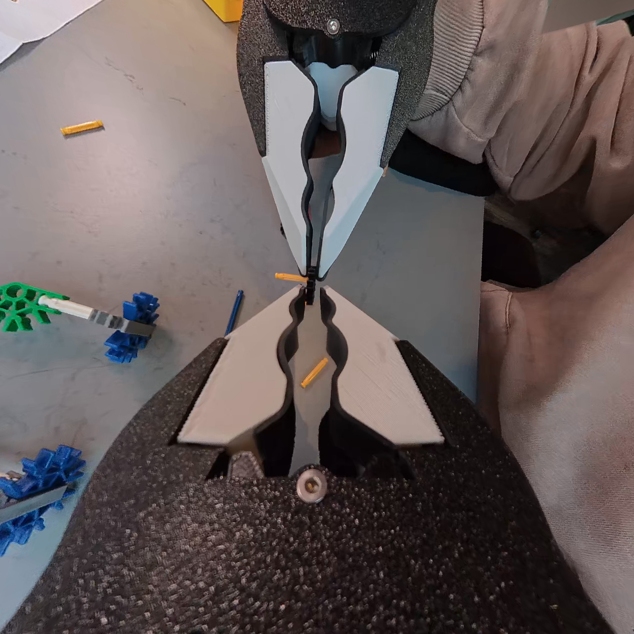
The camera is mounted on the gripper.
the short yellow rod located at (291, 276) depth value: 16.7 cm.
the spot at (80, 247) vs the spot at (426, 240) closest: The spot at (80, 247).
the loose yellow rod located at (82, 126) depth from viewpoint: 18.3 cm.
